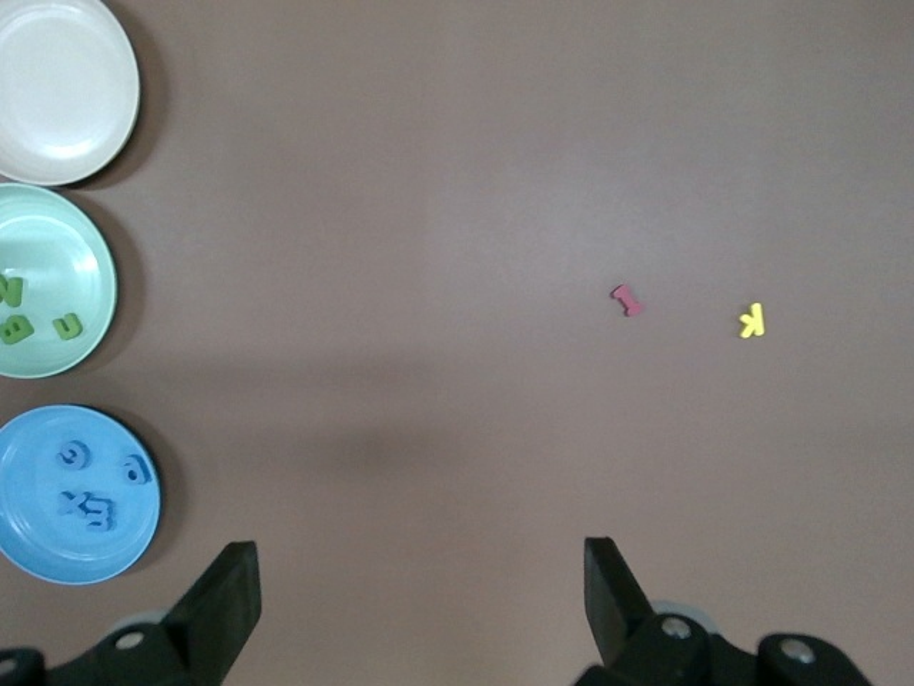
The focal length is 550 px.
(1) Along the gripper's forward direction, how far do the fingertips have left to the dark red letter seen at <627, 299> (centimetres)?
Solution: 40.4 centimetres
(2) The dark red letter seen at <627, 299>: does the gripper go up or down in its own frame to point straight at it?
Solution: up
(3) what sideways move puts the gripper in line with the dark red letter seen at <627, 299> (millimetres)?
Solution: 185 millimetres right
